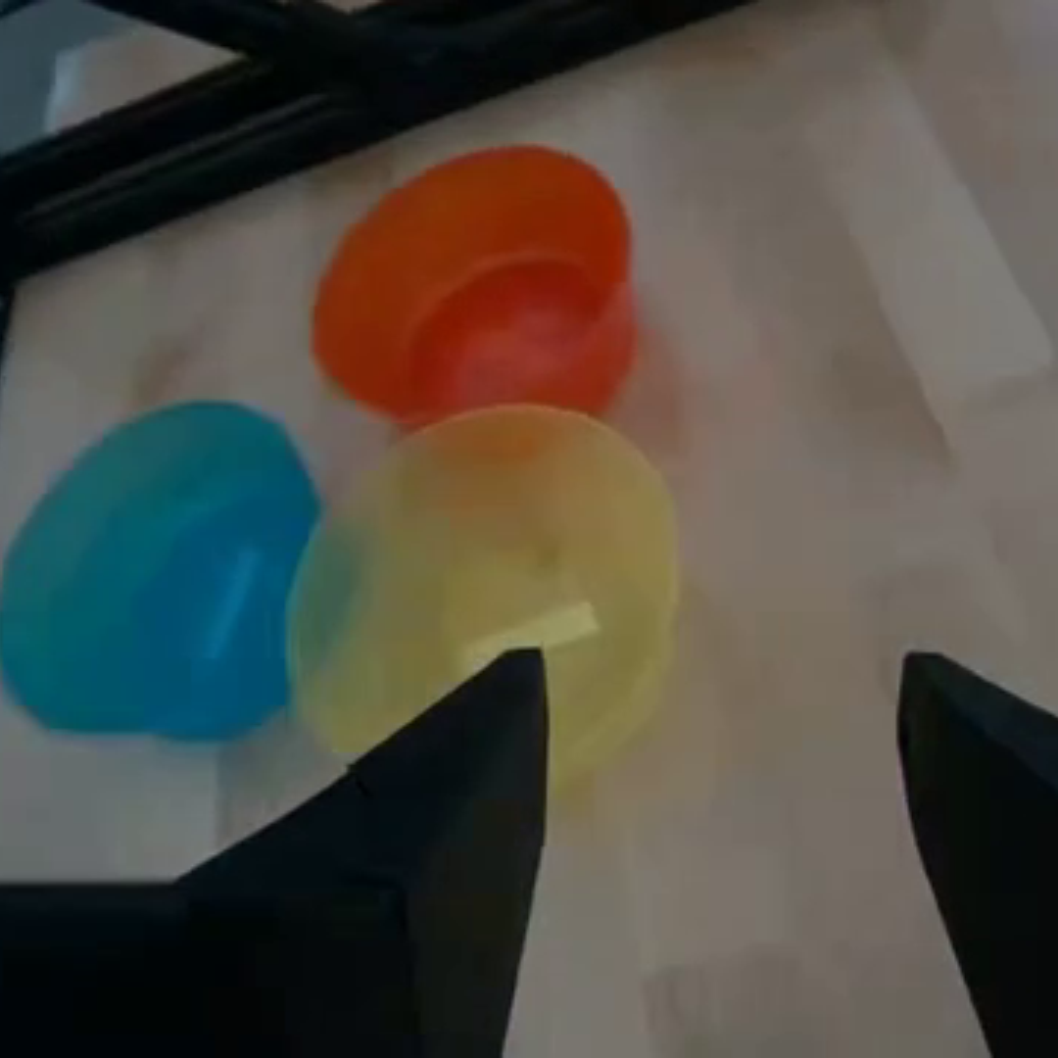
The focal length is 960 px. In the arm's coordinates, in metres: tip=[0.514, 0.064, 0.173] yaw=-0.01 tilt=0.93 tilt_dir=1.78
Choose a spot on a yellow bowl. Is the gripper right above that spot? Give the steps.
Yellow bowl: pixel (489, 577)
Where the gripper would land: (834, 927)
Offset right in the picture ~ -0.102 m
Offset up in the picture ~ 0.114 m
Picture right, in the arm's axes = (cos(yaw), sin(yaw)) = (cos(-0.01), sin(-0.01)) = (1.000, -0.010)
Picture up, in the arm's axes = (-sin(yaw), cos(yaw)) = (0.010, 1.000)
Move = offset right * picture right + offset up * picture up = -0.102 * (1.000, -0.010) + 0.114 * (0.010, 1.000) = (-0.101, 0.115) m
New position = tip + move = (0.514, 0.064) + (-0.101, 0.115) = (0.413, 0.179) m
Length of the move = sqrt((-0.101)**2 + 0.115**2) = 0.153 m
Lined up (within 0.02 m)? 0.153 >= 0.02, so no
